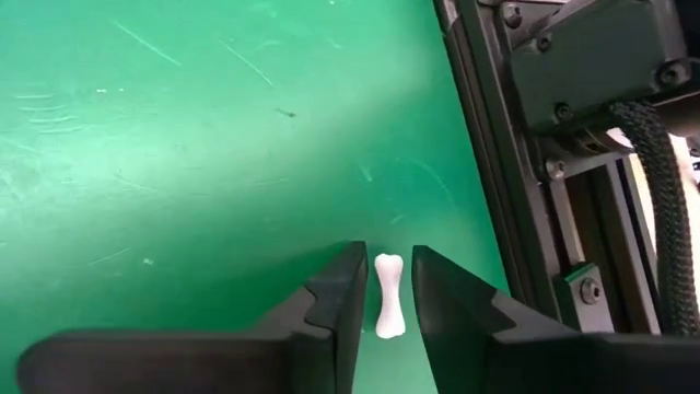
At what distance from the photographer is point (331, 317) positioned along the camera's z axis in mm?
63

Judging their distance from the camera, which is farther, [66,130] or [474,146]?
[474,146]

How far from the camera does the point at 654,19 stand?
0.082 m

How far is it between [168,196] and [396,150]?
70mm

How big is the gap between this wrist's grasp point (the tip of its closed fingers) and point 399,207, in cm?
1.8

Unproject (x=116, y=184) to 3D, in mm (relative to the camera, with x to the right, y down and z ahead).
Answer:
(-56, -3, 83)

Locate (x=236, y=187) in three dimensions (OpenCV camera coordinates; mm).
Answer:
(-31, -3, 95)

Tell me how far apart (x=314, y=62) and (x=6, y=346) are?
0.100 meters

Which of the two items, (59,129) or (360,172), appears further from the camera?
(360,172)

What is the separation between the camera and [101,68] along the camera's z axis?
84mm

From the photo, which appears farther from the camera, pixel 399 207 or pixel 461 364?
pixel 399 207

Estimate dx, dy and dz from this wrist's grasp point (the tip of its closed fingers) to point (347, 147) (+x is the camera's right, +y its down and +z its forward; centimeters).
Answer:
(-1.2, -3.4, 0.2)

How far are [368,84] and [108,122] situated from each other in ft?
0.241

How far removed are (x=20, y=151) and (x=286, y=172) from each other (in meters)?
0.059

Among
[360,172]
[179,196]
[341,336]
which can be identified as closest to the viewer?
[341,336]

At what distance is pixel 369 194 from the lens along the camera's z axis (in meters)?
0.113

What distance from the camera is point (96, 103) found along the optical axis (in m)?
0.083

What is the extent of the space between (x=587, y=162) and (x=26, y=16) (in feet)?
0.542

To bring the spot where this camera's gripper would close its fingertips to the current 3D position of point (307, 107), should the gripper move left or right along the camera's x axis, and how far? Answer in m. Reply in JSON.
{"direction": "left", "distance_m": 0.024}

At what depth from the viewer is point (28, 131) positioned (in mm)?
77

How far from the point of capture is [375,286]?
0.111 meters

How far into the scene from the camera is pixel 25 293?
7.5cm

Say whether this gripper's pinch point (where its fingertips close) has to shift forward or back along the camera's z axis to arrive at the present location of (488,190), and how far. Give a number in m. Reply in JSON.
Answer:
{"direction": "forward", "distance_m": 0.023}

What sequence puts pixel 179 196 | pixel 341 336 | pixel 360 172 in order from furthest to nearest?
pixel 360 172 > pixel 179 196 > pixel 341 336

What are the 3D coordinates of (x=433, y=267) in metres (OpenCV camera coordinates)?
(0.020, 0.017, 0.086)

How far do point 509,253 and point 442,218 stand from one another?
3.0cm

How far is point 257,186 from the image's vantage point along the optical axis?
3.85 inches
